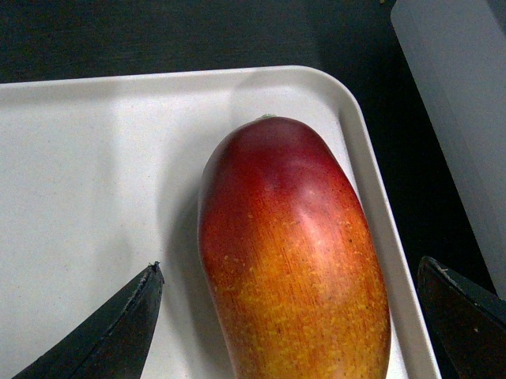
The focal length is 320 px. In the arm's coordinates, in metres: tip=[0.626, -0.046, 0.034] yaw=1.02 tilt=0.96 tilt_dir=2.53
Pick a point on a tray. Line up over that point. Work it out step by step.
Tray: at (96, 158)
Spot straight below the gripper: (288, 267)
Gap right in the picture ≈ -0.086 m
Gap up in the picture ≈ 0.062 m
Picture right, in the arm's axes = (cos(yaw), sin(yaw)) = (cos(1.02), sin(1.02)) = (0.523, 0.852)
Picture up, in the arm's axes = (-sin(yaw), cos(yaw)) = (-0.852, 0.523)
Move = gap right · picture right + gap up · picture up = -0.086 · (0.523, 0.852) + 0.062 · (-0.852, 0.523) = (-0.098, -0.041) m
Goal = tip + move = (0.626, -0.046) + (-0.098, -0.041) = (0.528, -0.087) m
Length of the move = √((-0.098)² + (-0.041)²) = 0.106 m
Already lined up (within 0.02 m)? 0.106 ≥ 0.02, so no
